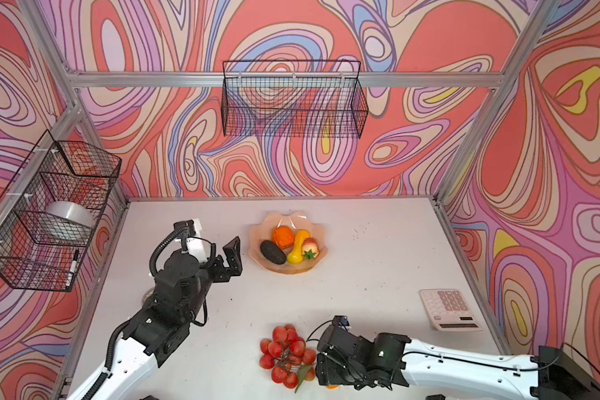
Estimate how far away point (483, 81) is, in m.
0.934
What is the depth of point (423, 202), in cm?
125.0
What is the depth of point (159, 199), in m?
1.282
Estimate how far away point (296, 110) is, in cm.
103.8
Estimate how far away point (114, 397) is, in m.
0.467
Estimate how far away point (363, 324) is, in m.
0.919
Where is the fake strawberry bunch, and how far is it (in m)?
(289, 359), 0.828 m
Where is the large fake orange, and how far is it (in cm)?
(283, 235), 105.1 cm
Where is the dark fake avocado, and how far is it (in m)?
(275, 253), 1.030 m
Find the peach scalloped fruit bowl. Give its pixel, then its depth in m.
(258, 233), 1.094 m
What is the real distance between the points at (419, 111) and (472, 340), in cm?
68.1
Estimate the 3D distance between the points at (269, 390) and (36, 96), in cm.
92.3
